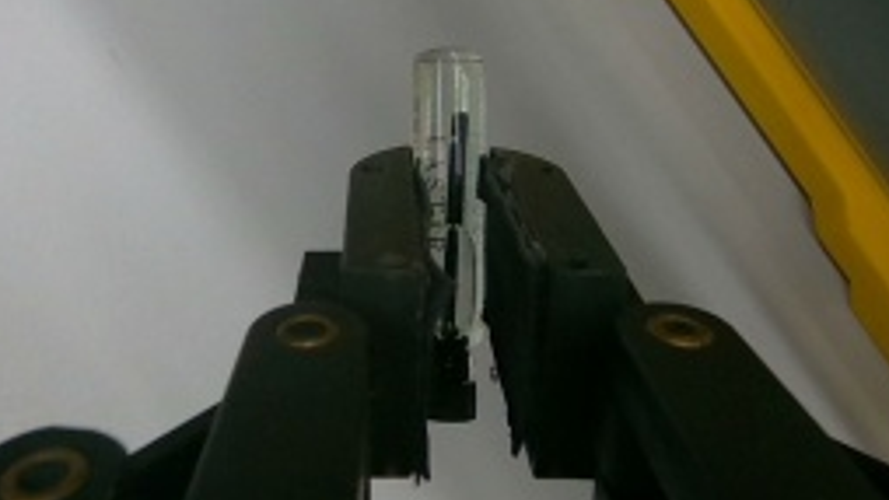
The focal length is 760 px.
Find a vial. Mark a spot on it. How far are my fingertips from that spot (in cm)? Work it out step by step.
Where the fingertips would meet: pixel (447, 211), depth ≈ 11.2 cm
Vial: pixel (446, 68), depth ≈ 8.7 cm
Forward = object depth - fingertip depth = 8.7 - 11.2 = -2.5 cm
Right of the fingertips ≈ -0.2 cm
Down from the fingertips ≈ -1.8 cm
Total distance = √(forward² + right² + down²) = √((-2.5)² + (-0.2)² + (-1.8)²) = 3.1 cm
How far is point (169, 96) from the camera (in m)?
0.211
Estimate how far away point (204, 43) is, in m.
0.214
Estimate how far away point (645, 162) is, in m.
0.219
